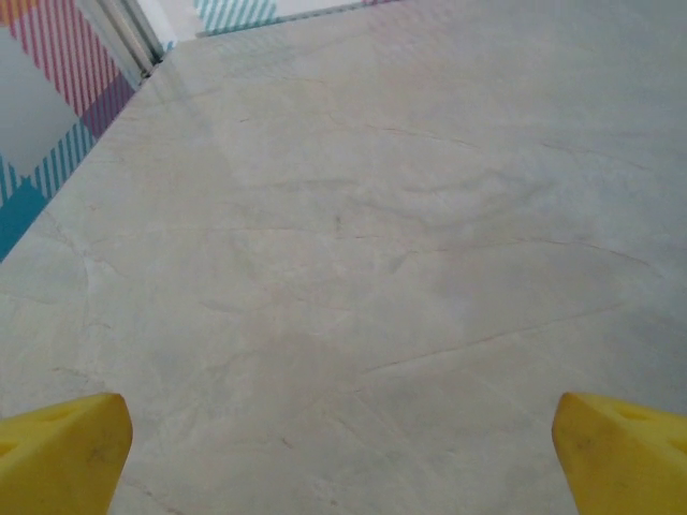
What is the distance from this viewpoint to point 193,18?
0.444m

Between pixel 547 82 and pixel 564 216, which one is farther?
pixel 547 82

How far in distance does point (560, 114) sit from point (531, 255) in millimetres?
100

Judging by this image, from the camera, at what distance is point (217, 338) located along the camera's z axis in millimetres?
191

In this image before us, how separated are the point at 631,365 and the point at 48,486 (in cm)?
16.6

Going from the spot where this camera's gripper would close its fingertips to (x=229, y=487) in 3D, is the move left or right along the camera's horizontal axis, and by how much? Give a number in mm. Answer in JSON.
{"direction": "left", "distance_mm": 40}

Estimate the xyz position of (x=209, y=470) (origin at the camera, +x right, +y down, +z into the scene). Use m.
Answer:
(-0.047, 0.079, 0.155)

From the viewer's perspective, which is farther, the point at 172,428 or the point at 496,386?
the point at 172,428

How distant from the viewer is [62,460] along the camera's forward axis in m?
0.072

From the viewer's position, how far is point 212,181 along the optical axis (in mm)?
267

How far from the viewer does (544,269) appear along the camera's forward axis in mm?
173

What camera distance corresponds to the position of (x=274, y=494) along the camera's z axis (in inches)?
5.72

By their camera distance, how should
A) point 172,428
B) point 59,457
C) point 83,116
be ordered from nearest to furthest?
1. point 59,457
2. point 172,428
3. point 83,116

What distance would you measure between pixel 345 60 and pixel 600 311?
0.257 m

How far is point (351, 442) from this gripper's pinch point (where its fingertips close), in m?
0.064

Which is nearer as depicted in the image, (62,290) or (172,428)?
(172,428)

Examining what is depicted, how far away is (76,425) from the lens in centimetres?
7.6

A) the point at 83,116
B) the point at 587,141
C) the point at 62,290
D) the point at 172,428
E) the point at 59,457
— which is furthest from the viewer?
the point at 83,116

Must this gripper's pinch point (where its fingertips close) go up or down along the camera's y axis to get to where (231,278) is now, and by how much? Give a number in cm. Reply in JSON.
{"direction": "up", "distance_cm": 2.5}

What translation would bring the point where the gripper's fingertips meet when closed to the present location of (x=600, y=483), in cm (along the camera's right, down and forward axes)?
(4.9, 0.7, -1.4)

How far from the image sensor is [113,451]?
88 millimetres

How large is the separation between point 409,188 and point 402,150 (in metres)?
0.032

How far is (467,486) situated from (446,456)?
11mm

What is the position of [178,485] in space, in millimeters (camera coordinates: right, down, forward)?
(-59, 84, 155)

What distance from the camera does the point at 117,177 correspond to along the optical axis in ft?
0.981

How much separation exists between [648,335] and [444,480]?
0.289ft

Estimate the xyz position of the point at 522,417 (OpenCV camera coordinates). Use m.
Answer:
(0.062, 0.054, 0.141)
